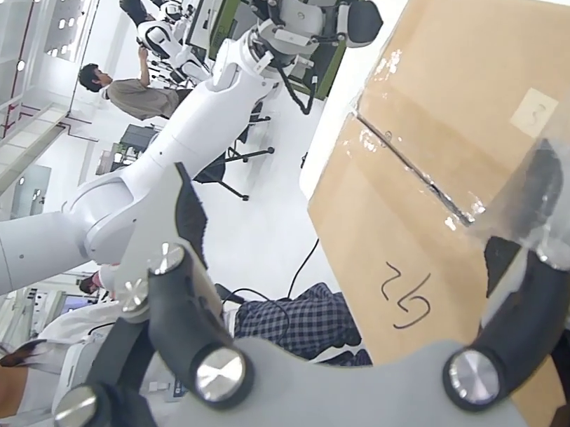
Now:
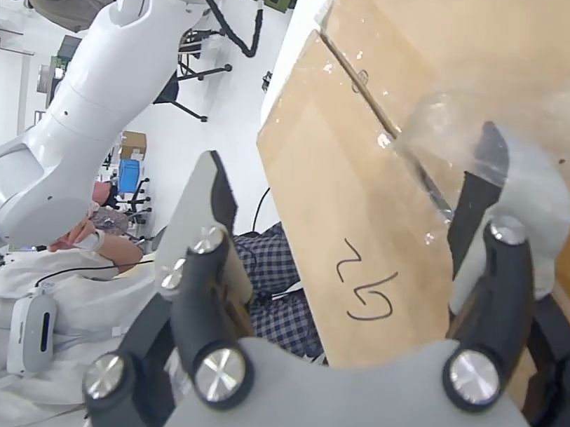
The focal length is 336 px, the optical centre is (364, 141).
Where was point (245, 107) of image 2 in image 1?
[285, 185]
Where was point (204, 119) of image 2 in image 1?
[246, 198]
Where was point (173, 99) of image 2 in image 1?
[220, 179]
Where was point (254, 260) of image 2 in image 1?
[287, 319]
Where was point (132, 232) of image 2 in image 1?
hidden
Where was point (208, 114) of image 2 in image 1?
[250, 193]
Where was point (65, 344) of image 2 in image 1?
hidden
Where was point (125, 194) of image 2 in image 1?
hidden
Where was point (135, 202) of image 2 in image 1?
hidden
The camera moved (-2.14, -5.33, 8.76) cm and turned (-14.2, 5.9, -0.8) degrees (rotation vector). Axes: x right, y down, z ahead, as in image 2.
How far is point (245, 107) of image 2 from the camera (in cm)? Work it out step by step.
Same point in image 1: (285, 185)
Lens distortion: small
Corrected for the turn = (285, 185) rotated by (14.2, -5.9, 0.8) degrees = (247, 100)
Parallax in y = 100 - 107 = -7 px, too small to triangulate
Depth by eye: about 211.2 cm
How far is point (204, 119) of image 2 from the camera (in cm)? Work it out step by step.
Same point in image 1: (246, 198)
Lens distortion: small
Corrected for the turn = (246, 198) rotated by (14.2, -5.9, 0.8) degrees = (207, 113)
Parallax in y = 113 - 119 = -6 px, too small to triangulate
Depth by eye: about 256.3 cm
